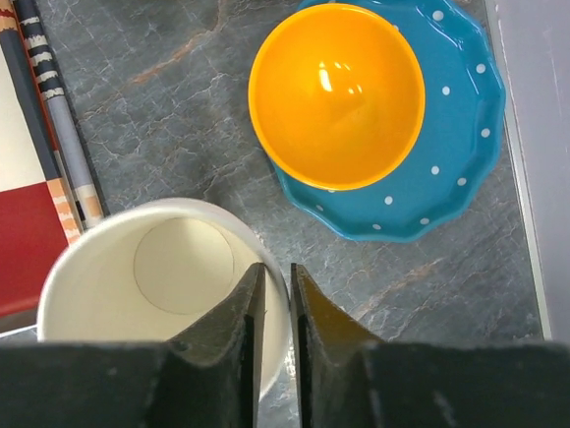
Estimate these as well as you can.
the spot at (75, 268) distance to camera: 14 centimeters
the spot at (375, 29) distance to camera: 24 centimeters
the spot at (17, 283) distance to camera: 26 centimeters
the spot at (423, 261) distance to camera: 33 centimeters
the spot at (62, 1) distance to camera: 26 centimeters
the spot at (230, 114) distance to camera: 29 centimeters
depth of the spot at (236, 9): 28 centimeters
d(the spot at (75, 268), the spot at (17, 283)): 17 centimeters
